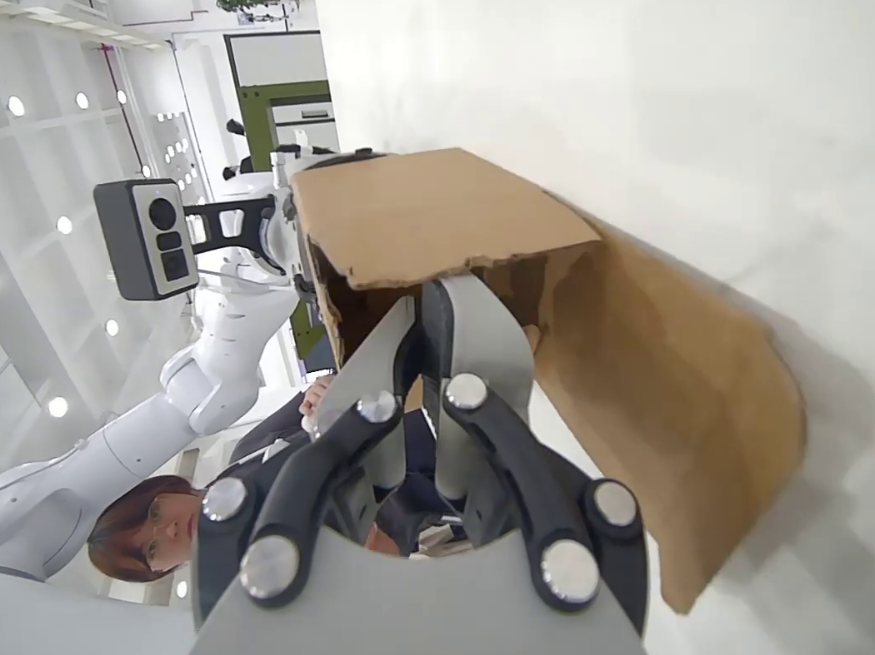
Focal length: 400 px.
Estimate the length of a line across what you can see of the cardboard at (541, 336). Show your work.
Real size ≈ 17.3 cm
Opposite edges: (317, 170), (769, 504)
Size in pixels = √((769 - 317)² + (504 - 170)²) = 562 px
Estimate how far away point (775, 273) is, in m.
0.06
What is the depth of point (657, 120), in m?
0.08
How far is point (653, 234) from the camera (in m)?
0.09
